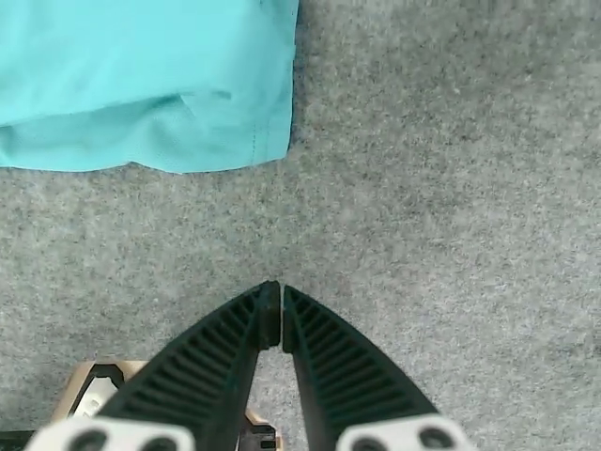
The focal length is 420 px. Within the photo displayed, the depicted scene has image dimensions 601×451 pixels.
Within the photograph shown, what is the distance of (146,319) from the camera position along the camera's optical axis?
0.25 m

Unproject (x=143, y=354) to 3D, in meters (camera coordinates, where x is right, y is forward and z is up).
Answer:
(-0.102, 0.260, -0.079)

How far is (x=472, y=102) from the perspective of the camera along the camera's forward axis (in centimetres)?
21.9

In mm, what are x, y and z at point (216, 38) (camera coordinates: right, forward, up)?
(-41, 188, 83)

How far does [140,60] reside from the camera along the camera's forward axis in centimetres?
19.2

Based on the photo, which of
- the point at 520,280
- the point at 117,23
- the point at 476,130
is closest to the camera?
the point at 117,23

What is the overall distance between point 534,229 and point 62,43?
10.31 inches

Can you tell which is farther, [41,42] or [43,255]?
[43,255]

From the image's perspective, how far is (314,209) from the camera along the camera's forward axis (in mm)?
234

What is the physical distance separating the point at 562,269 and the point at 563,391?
0.304ft

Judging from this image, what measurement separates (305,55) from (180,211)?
10.5 cm

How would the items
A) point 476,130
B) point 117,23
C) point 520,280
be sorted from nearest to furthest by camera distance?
point 117,23 → point 476,130 → point 520,280

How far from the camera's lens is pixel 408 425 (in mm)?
75

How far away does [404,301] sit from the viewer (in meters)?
0.26

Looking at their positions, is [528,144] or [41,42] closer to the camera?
[41,42]

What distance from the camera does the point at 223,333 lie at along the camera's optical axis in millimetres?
109

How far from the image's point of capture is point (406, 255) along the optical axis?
24.6 cm

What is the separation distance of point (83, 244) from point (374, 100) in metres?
0.18

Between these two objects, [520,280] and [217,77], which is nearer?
[217,77]

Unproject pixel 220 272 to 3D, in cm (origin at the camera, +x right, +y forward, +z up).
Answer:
(-5.2, 24.4, -2.7)

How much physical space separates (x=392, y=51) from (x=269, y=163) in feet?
0.27

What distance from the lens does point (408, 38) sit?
0.21 metres

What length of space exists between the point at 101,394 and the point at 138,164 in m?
0.14
